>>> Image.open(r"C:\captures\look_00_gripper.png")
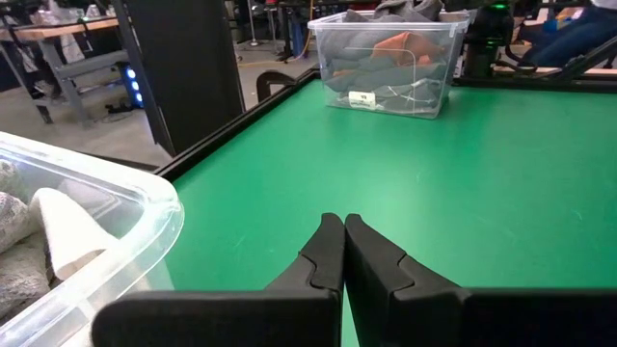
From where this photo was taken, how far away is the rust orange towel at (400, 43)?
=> ~0.505 meters
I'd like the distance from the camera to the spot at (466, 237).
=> ~0.294 meters
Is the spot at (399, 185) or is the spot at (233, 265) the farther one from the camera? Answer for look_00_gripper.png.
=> the spot at (399, 185)
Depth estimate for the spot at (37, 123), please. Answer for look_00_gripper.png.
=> ~2.774 meters
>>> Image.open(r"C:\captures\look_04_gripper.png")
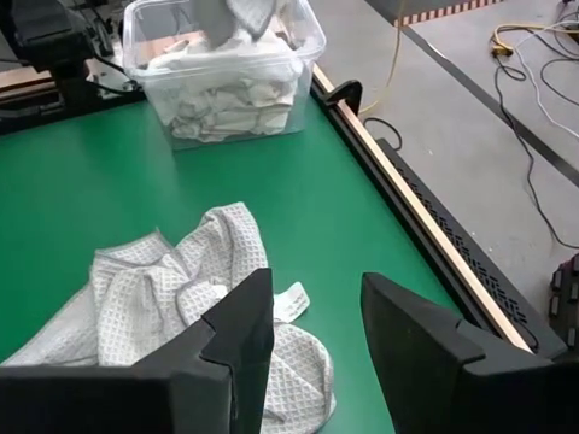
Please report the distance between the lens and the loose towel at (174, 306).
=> ~0.415 meters
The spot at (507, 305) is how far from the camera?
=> ~0.725 meters
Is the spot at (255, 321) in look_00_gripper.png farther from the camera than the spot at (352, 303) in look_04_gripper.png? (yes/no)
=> no
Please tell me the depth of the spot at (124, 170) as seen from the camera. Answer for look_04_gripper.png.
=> ~0.570 meters
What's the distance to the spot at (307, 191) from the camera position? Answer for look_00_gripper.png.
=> ~0.371 meters
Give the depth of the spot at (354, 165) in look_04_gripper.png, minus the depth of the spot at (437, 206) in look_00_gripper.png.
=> 0.250 meters
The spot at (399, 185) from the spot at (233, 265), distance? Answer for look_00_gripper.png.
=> ~0.210 meters
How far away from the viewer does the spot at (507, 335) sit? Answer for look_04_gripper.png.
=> ~0.414 meters
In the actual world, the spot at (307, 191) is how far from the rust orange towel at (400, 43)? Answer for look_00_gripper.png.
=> ~0.308 meters
